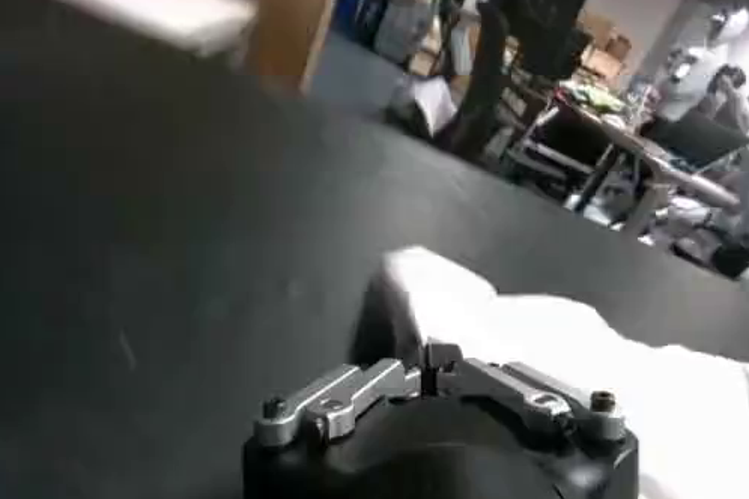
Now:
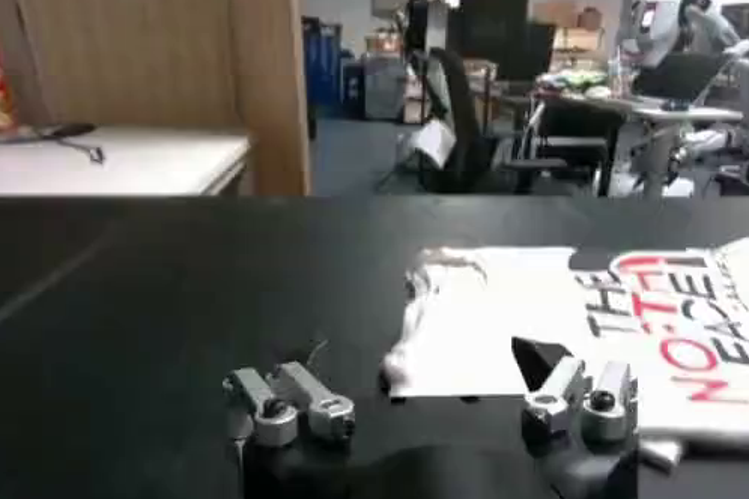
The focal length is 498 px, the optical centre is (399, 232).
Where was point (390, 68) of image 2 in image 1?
[416, 8]
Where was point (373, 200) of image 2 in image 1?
[387, 137]
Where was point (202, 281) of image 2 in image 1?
[151, 151]
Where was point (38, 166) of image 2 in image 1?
out of view
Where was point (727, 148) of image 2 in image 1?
[704, 224]
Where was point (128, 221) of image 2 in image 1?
[79, 34]
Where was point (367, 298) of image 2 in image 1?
[363, 260]
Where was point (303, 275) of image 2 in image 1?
[287, 196]
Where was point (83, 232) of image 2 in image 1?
[10, 20]
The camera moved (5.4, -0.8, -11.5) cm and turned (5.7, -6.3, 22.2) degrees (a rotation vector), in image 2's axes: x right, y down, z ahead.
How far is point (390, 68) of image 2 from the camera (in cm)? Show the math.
Same point in image 1: (416, 8)
Lens distortion: small
With the camera's turn undone = (416, 8) rotated by (-5.7, 6.3, -22.2) degrees = (394, 63)
Parallax in y = 63 − 68 = -5 px, too small to triangulate
Depth ≈ 599.4 cm
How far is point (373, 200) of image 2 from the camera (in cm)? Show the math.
Same point in image 1: (387, 137)
Lens distortion: small
With the camera's turn undone = (387, 137) rotated by (-5.7, 6.3, -22.2) degrees = (415, 187)
Parallax in x = 415 − 373 = 42 px
Pixels from centre = 415 − 399 = 16 px
Depth = (focal length × move right − pixels from centre × move ahead) / parallax = (498 × 5.4 − 16 × (-11.5)) / 42 = (2689.2 − (-184)) / 42 = 2873.2 / 42 = 68.4 cm
